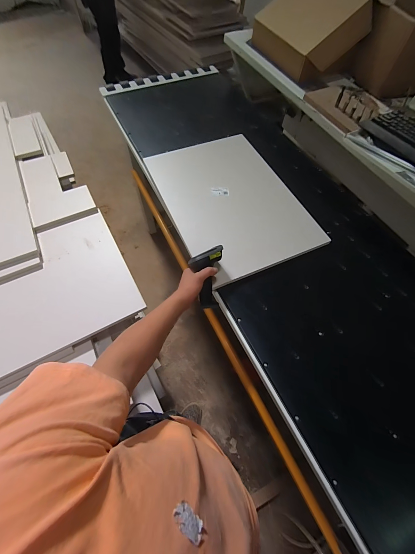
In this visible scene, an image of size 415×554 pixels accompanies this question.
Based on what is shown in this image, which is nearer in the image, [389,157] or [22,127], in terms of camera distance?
[389,157]

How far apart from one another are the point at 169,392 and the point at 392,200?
1.48 m

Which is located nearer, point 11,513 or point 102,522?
point 11,513

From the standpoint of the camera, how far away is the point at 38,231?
92.3cm

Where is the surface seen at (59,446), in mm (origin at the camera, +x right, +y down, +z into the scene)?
(-112, 128, 187)

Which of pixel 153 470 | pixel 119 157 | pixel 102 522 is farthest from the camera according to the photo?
pixel 119 157

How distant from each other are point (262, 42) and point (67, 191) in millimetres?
1038

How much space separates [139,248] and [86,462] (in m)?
1.81

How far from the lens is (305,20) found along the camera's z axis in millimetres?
920

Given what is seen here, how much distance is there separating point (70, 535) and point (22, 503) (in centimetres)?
3.7

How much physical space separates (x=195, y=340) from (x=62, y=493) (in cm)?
143.0

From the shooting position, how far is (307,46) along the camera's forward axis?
35.01 inches

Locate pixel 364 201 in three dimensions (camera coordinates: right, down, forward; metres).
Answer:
(0.758, -0.363, 1.192)

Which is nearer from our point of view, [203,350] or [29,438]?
[29,438]

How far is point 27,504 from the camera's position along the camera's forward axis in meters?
0.15

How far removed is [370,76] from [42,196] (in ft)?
4.50

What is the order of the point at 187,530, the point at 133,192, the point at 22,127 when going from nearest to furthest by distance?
the point at 187,530, the point at 22,127, the point at 133,192

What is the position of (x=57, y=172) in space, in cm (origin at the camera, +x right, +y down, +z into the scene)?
(-68.2, -47.8, 112.8)

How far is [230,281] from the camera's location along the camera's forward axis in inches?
27.07

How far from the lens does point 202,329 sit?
1.59m

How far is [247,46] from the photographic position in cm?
107.0

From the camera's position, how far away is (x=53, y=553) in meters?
0.15

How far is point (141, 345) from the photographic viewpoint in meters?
0.46
